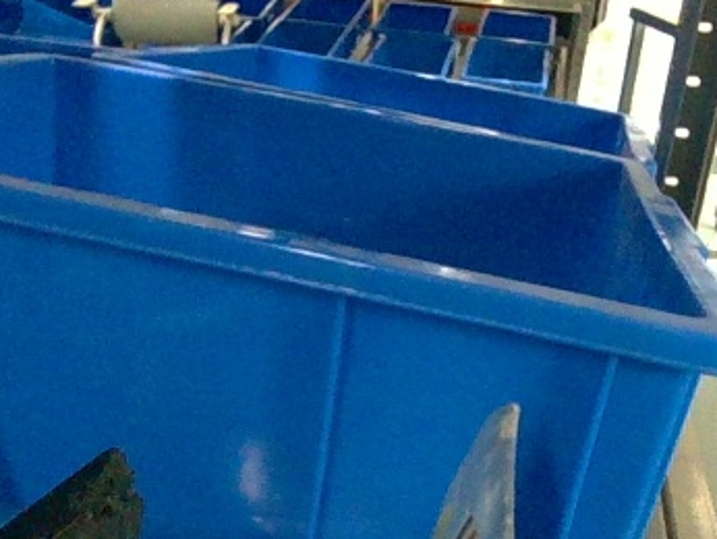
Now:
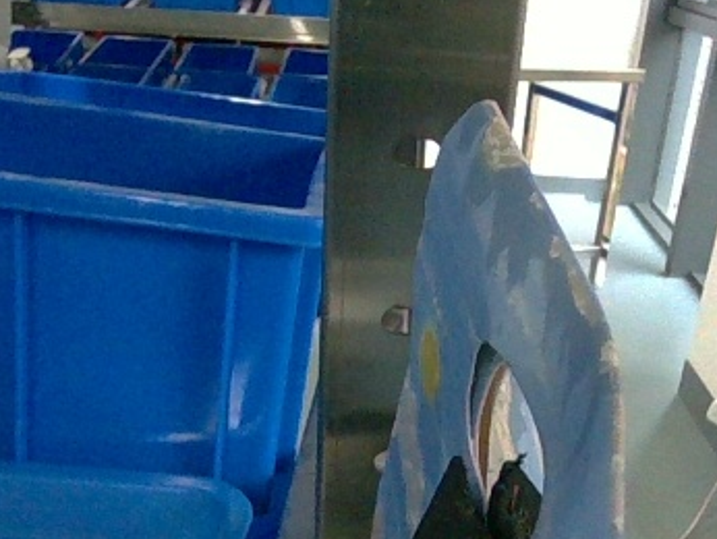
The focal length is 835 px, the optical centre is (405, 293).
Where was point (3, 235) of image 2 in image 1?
[320, 318]
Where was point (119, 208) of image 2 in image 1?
[467, 301]
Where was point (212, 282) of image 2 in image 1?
[567, 398]
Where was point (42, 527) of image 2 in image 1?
out of view
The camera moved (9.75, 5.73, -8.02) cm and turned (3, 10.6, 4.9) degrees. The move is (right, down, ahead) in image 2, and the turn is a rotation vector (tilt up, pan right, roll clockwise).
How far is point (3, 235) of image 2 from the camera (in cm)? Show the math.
Match in image 1: (320, 318)
Lens distortion: small
With the camera's turn undone = (320, 318) rotated by (-3, -10.6, -4.9) degrees = (163, 378)
Shift in x = 163 - 3 = 160 px
Pixels from centre = 163 - 405 = -242 px
Depth = (focal length * move right - pixels from centre * move ahead) / shift = (835 * 9.75 - (-242) * (-8.02)) / 160 = (8141.25 - 1940.84) / 160 = 6200.41 / 160 = 38.8 cm
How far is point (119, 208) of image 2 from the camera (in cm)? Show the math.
Match in image 1: (467, 301)
Lens distortion: small
With the camera's turn undone = (467, 301) rotated by (-3, -10.6, -4.9) degrees = (314, 346)
Shift in x = 314 - 119 = 195 px
Pixels from centre = 314 - 405 = -91 px
Depth = (focal length * move right - pixels from centre * move ahead) / shift = (835 * 9.75 - (-91) * (-8.02)) / 195 = (8141.25 - 729.82) / 195 = 7411.43 / 195 = 38.0 cm
